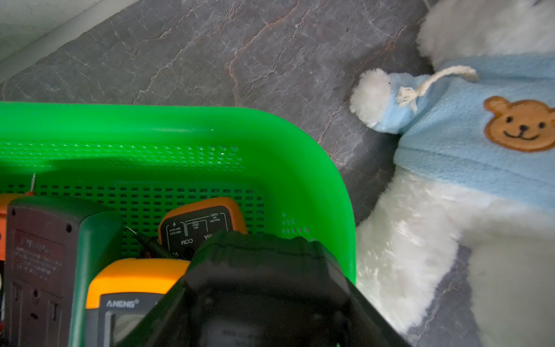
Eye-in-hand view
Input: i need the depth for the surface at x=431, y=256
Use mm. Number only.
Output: 140
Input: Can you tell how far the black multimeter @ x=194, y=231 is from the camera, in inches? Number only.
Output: 6.5
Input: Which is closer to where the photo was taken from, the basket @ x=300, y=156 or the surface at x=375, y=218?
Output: basket @ x=300, y=156
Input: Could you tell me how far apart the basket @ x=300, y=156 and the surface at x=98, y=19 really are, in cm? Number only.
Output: 25.6
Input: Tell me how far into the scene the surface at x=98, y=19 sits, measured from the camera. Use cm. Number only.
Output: 20.0
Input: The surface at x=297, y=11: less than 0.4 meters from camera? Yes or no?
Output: Yes
